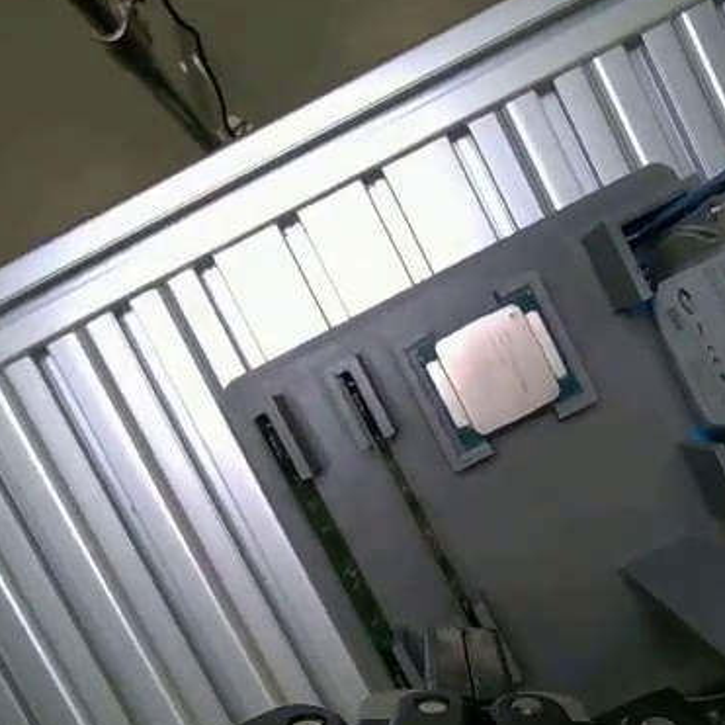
Getting the ram to the grey tray at [571, 524] means moving it which way on screen, right or left?
Answer:
Right.
Is the CPU less broad than 9.9 cm?
Answer:
Yes.
To head to the CPU, should the grey tray at [571, 524] move down or up in the image?
Answer:
Up.
